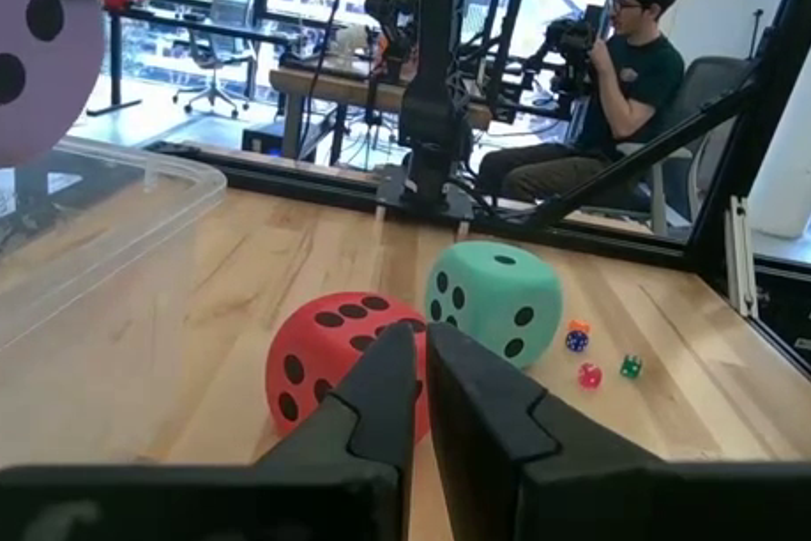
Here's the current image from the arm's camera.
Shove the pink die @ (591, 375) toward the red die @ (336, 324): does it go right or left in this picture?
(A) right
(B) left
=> B
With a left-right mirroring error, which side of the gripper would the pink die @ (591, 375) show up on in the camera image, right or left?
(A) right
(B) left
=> B
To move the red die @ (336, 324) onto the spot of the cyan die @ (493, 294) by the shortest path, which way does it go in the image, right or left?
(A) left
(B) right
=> B
